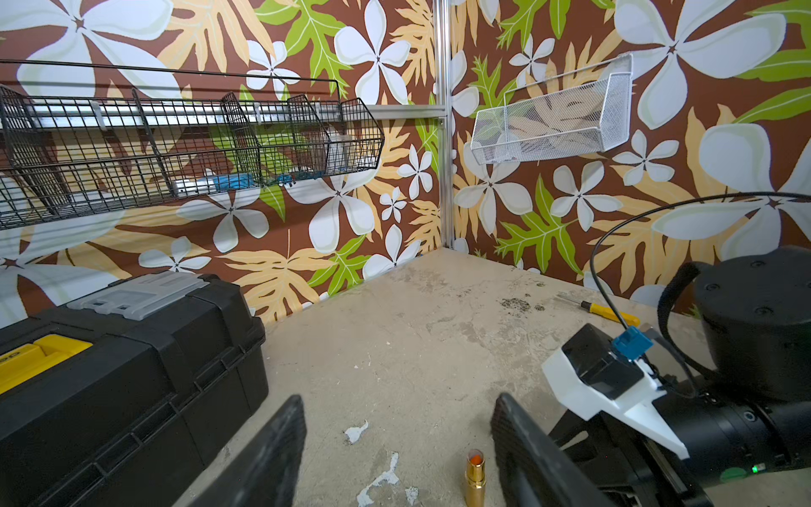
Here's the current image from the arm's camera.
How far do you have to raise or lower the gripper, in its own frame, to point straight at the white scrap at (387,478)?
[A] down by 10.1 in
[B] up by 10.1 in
A
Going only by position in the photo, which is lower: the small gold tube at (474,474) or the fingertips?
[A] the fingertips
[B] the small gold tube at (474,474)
B
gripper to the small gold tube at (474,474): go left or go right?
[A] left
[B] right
B
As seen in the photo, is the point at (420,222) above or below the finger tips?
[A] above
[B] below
A
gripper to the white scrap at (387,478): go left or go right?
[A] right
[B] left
B
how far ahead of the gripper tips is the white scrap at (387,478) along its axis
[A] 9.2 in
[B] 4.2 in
B
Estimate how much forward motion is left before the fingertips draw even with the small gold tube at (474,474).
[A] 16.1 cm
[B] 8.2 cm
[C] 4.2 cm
B
